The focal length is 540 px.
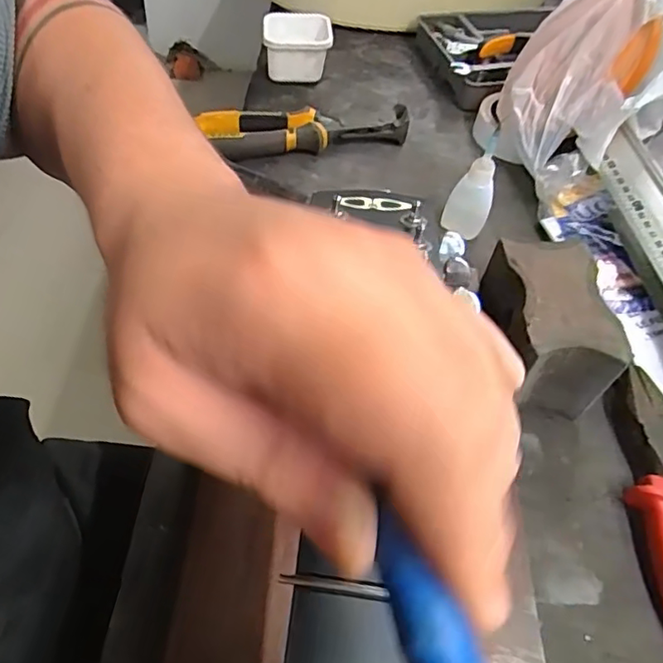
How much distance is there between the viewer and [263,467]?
0.124 metres

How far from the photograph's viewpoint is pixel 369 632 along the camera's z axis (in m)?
0.155

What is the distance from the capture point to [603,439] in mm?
368

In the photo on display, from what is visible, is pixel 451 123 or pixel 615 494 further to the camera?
pixel 451 123

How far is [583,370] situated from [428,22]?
526mm

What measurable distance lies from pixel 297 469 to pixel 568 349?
10.19 inches

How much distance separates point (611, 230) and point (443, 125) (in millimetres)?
213

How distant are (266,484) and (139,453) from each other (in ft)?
1.433

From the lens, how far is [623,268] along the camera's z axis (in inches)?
17.59

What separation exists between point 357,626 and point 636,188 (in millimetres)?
423

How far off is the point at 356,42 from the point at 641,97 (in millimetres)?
377

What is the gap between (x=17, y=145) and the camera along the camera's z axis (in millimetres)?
314

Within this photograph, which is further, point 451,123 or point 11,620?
point 451,123

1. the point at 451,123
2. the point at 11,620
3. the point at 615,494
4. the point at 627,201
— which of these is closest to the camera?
the point at 11,620

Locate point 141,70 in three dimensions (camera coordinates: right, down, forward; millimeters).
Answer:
(-92, -120, 251)

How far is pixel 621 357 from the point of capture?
32.9 cm

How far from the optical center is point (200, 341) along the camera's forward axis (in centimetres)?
11.7

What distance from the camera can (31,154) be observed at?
31.2 cm

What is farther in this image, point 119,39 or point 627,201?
point 627,201

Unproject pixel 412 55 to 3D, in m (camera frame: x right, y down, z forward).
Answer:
(0.083, -0.320, 0.689)

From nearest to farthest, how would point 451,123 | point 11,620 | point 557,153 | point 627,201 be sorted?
point 11,620 → point 627,201 → point 557,153 → point 451,123

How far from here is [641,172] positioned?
47.0 centimetres

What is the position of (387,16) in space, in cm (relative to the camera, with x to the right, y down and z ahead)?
(5.7, -39.0, 73.3)
